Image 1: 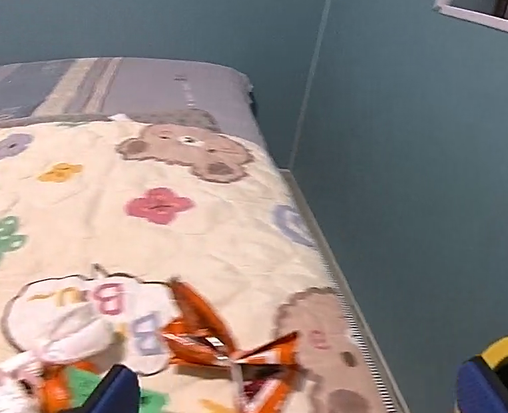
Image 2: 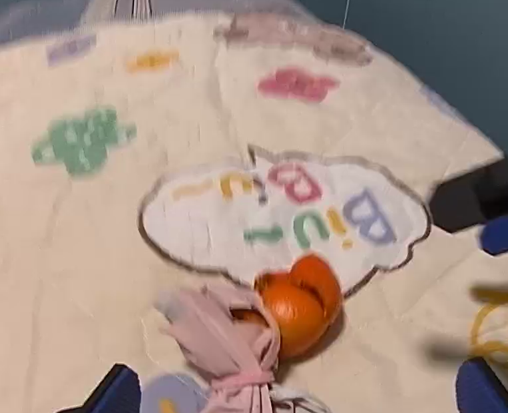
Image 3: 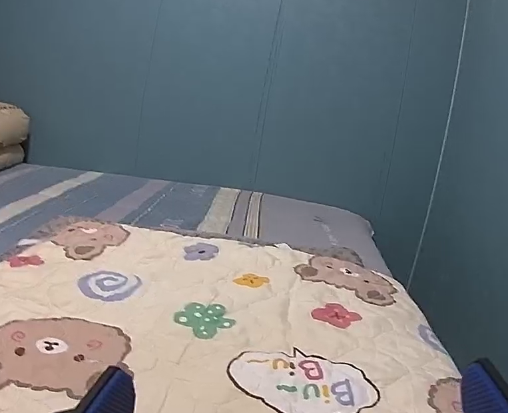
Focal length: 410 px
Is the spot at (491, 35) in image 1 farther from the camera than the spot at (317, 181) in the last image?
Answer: no
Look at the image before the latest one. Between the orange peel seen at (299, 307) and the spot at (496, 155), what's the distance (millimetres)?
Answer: 294
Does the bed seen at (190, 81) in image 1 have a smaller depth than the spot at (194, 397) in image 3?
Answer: no
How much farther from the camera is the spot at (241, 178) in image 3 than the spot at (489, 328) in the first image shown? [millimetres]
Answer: 1277
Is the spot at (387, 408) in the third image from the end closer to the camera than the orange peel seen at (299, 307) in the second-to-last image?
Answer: no
